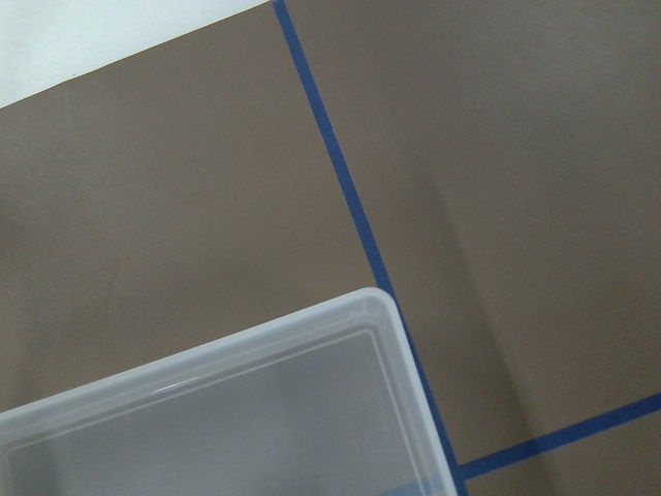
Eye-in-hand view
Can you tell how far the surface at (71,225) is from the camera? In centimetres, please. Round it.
39
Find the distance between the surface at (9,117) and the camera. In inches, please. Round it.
16
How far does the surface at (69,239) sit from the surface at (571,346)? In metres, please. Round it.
0.39
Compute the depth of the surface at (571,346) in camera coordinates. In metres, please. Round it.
0.34
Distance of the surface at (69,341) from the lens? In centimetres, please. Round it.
37
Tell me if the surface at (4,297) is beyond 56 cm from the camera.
No
